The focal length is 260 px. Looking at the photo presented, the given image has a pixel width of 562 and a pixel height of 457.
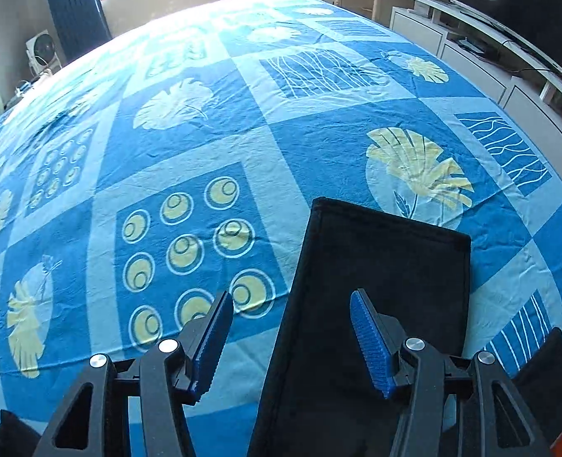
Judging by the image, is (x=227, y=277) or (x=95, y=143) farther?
(x=95, y=143)

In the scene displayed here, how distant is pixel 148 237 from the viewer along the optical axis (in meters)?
0.21

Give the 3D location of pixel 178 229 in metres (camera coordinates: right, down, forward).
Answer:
(-0.090, 0.001, 0.213)

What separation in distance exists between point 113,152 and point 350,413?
1.266 feet

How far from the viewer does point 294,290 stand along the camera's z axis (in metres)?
0.17

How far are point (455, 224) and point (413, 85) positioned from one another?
0.865 ft

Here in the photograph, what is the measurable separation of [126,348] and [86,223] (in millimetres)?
154

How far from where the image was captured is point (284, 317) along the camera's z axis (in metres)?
0.16

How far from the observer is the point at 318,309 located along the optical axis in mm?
163

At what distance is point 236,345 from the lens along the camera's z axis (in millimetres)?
163

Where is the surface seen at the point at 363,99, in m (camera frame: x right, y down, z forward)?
(0.106, -0.170, 0.294)

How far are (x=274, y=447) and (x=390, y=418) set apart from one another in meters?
0.08

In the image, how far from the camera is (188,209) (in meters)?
0.22

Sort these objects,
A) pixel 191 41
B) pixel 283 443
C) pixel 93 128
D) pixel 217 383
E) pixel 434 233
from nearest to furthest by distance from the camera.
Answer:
pixel 283 443
pixel 217 383
pixel 434 233
pixel 93 128
pixel 191 41

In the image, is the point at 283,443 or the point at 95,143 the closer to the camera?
the point at 283,443

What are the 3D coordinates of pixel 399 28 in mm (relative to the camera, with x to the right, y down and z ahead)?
(771, -1345, 1176)

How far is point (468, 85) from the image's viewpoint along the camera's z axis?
0.35 metres

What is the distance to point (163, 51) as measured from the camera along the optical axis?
1.568 ft

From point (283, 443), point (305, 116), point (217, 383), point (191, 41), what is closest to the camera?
point (283, 443)

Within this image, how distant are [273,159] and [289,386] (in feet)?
0.65

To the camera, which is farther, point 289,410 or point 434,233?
point 434,233

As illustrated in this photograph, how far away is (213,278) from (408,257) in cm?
14.9

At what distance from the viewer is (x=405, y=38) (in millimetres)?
469
